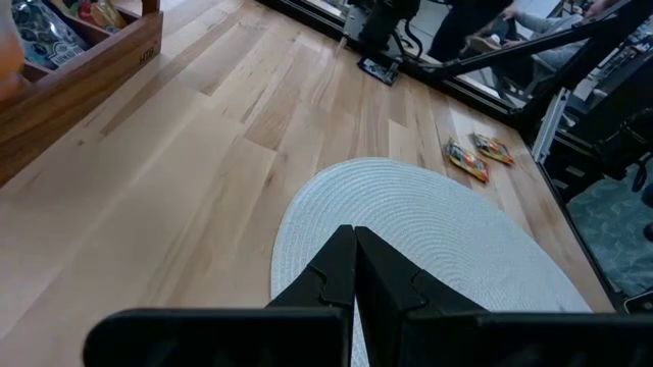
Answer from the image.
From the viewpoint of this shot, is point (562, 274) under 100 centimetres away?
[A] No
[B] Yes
[B]
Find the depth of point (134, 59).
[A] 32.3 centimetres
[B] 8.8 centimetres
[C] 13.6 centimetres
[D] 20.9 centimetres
[A]
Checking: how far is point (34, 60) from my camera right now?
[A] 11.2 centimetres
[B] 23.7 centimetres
[B]
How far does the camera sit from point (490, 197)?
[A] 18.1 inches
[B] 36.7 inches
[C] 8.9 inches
[A]
